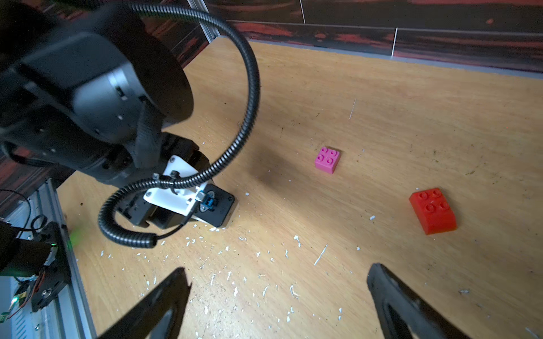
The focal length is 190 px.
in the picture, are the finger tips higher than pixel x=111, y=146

no

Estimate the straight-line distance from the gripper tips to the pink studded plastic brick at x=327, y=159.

0.237 m

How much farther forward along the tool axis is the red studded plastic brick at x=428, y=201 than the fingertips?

0.135 m

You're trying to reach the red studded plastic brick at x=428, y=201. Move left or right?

right

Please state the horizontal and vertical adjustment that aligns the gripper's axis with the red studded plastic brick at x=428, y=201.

right by 0.193 m / down by 0.055 m

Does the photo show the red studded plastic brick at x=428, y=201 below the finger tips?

no

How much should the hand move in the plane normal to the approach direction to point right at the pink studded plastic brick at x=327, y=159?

right by 0.084 m / down by 0.038 m

